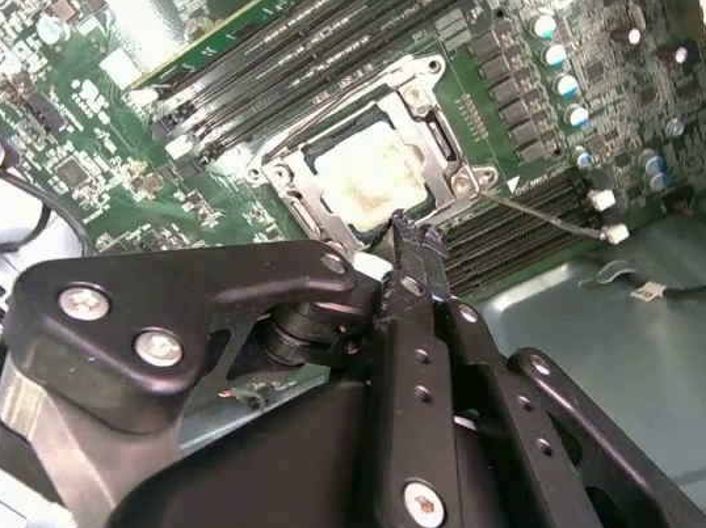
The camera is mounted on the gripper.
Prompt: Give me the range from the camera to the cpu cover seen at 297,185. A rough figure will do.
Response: 0.24 meters.

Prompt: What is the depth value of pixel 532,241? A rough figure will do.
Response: 0.26 meters.

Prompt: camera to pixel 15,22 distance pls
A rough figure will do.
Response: 0.22 meters.

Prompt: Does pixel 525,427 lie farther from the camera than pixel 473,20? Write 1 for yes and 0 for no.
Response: 0

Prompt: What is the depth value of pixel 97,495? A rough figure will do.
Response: 0.06 meters.

